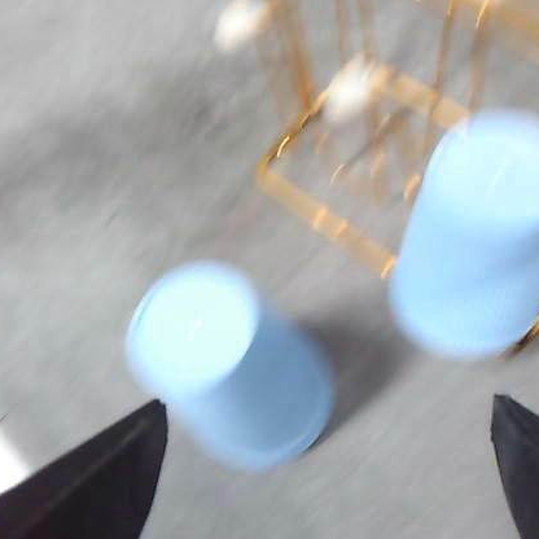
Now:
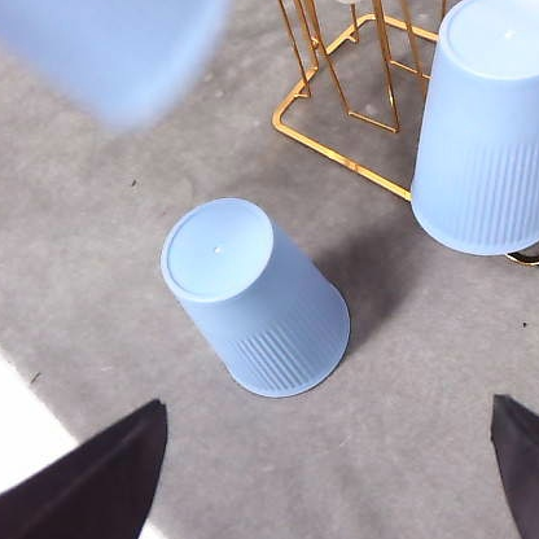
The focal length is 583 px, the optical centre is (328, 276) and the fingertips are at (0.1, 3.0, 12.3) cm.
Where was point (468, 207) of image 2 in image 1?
[449, 315]
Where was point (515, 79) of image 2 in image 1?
[503, 220]
